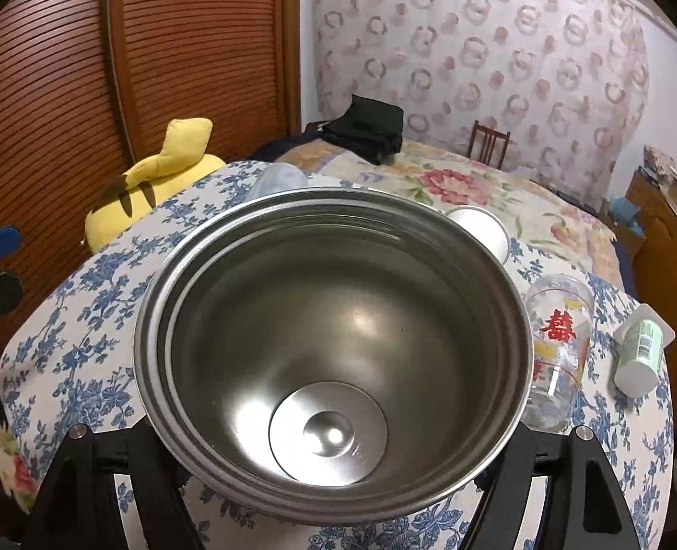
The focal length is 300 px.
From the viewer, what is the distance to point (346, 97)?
6.092 feet

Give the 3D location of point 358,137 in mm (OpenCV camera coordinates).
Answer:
(79, -531, 1052)

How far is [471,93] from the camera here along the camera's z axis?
1.463m

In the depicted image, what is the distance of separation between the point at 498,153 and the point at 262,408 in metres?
2.043

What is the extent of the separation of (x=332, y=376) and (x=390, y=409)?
26mm

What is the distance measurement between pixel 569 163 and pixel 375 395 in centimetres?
209.8

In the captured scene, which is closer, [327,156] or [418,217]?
[418,217]

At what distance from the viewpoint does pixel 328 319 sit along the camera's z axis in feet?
0.353

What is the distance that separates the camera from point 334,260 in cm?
10.0

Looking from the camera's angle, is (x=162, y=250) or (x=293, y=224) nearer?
(x=293, y=224)

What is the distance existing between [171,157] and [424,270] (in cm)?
64.2

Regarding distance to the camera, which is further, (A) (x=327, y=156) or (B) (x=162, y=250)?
(A) (x=327, y=156)

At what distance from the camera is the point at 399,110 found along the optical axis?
113.4 cm

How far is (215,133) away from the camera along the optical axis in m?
0.872

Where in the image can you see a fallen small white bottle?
[641,350]

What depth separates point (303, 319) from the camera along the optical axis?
4.19 inches

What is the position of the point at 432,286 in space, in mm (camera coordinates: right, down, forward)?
(29, 3, 89)

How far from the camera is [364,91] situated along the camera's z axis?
5.815ft
